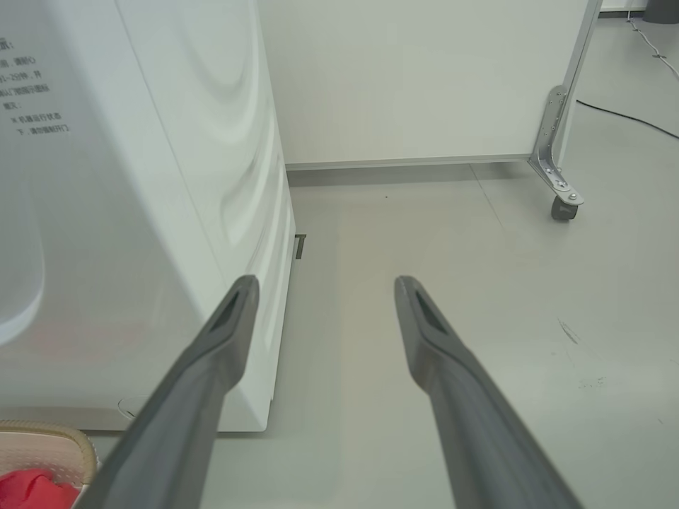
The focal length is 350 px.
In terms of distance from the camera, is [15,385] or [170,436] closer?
[170,436]

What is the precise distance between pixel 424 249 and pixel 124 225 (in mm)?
638

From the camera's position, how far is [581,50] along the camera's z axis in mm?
749

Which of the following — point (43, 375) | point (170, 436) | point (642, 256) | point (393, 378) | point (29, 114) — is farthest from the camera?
point (642, 256)

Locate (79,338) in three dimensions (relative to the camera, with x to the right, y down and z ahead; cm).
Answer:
(-23.8, 7.6, 29.1)

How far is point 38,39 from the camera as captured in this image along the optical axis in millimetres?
147

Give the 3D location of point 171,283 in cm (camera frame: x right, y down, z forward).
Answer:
(-12.6, 2.1, 24.8)

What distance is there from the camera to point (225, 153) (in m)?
0.350

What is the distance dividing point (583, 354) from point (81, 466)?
28.32 inches

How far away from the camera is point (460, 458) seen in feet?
0.207

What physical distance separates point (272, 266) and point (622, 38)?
250.3cm

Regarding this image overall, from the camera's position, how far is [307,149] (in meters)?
0.866

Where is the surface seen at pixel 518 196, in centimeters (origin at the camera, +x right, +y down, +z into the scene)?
(43.4, -14.3, 90.2)

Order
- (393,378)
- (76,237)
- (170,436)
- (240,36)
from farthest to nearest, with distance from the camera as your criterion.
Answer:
(393,378), (240,36), (76,237), (170,436)

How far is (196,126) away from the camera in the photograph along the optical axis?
0.280 metres

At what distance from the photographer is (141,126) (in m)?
0.201

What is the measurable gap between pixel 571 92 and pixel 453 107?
0.829 feet

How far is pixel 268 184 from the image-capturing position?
0.551m

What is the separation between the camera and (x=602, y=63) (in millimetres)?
1689

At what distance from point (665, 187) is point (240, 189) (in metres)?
1.053

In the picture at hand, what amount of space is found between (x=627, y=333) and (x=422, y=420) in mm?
385

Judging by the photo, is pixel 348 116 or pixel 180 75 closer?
pixel 180 75

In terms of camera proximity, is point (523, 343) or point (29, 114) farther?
point (523, 343)
